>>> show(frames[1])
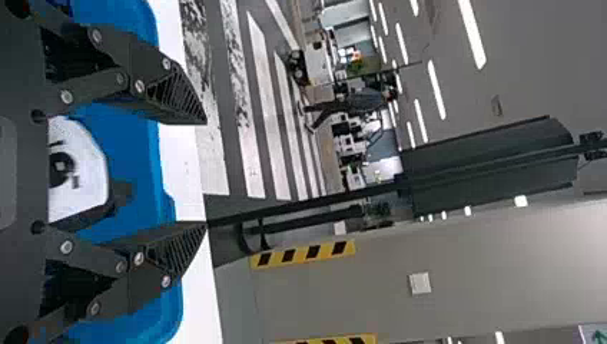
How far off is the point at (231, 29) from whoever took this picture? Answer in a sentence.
The estimated depth of the point at (231, 29) from the camera is 2.92 m.
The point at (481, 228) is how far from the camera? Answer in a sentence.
From the lens, the point at (481, 228) is about 1.98 m away.
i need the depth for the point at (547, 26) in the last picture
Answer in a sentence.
Looking through the camera, the point at (547, 26) in the last picture is about 2.64 m away.
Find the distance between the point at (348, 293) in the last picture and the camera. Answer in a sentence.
Measured from the camera, the point at (348, 293) in the last picture is 2.12 m away.
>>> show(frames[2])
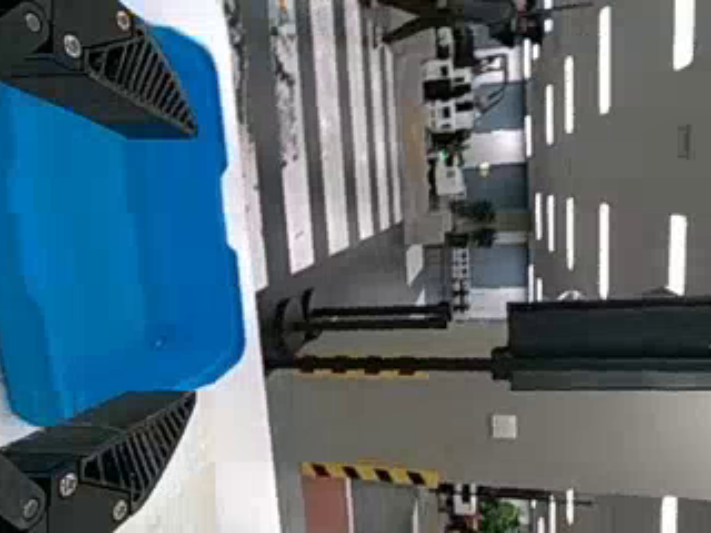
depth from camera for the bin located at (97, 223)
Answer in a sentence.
Seen from the camera, the bin located at (97, 223) lies at a depth of 0.42 m.
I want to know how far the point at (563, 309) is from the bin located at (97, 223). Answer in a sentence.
A string stretched from the point at (563, 309) to the bin located at (97, 223) would measure 1.63 m.
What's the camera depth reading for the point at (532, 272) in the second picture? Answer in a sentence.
The camera depth at the point at (532, 272) in the second picture is 11.97 m.
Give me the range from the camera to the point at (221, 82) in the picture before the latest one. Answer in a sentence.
The camera depth at the point at (221, 82) in the picture before the latest one is 2.47 m.
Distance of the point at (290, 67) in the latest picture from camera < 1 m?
no
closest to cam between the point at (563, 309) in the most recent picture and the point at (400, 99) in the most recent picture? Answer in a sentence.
Checking the point at (563, 309) in the most recent picture against the point at (400, 99) in the most recent picture, the one with less depth is the point at (563, 309) in the most recent picture.
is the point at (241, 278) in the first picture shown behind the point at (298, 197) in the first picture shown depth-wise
no
